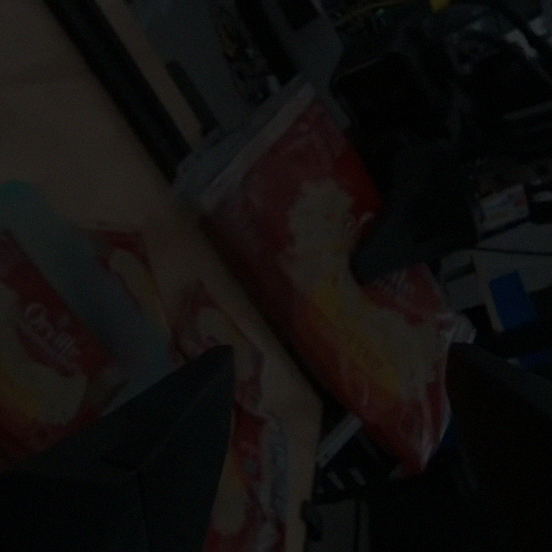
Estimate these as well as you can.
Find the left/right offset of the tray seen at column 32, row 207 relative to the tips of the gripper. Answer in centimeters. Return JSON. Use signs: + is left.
{"left_cm": 20.6}

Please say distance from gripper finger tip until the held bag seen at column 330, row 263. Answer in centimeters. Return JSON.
{"estimate_cm": 9.1}

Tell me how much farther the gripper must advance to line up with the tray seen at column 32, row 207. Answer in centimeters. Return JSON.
{"estimate_cm": 26.5}

